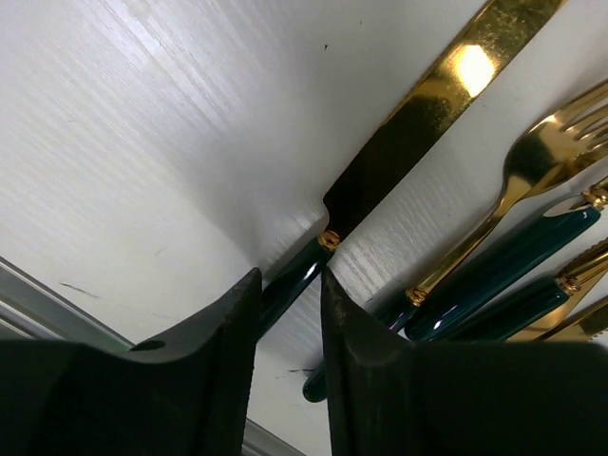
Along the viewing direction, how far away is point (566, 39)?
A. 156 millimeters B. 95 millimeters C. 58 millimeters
B
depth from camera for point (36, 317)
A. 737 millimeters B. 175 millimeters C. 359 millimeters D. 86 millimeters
B
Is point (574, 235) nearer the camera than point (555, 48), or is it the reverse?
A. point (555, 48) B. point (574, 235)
A
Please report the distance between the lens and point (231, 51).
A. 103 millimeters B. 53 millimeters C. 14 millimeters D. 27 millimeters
A
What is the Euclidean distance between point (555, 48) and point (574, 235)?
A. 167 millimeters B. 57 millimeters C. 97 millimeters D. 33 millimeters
B
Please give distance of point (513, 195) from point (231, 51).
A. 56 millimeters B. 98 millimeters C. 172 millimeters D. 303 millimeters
B
